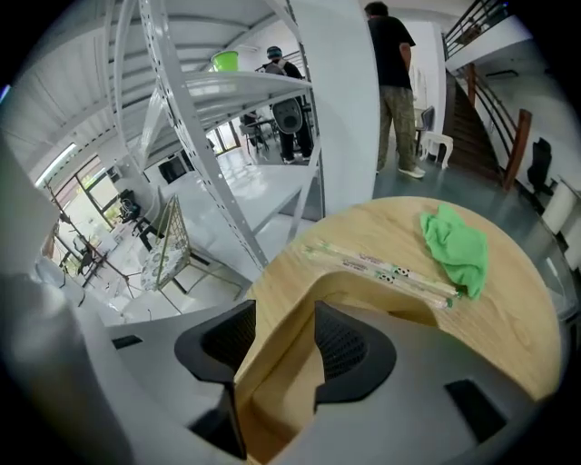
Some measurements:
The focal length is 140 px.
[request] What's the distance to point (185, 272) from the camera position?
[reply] The camera is 114.5 centimetres from point (185, 272).
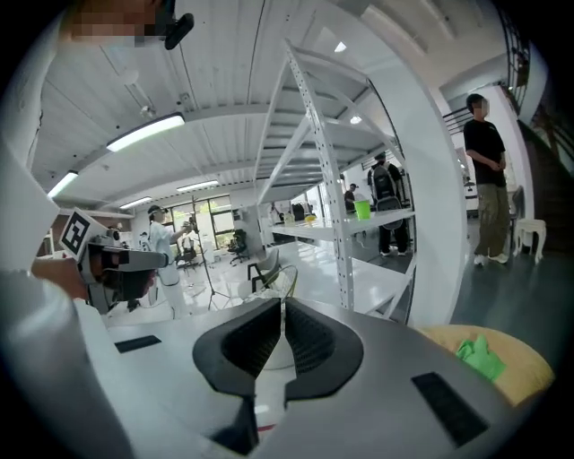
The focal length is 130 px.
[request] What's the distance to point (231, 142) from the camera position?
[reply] The camera is 245.4 centimetres from point (231, 142).
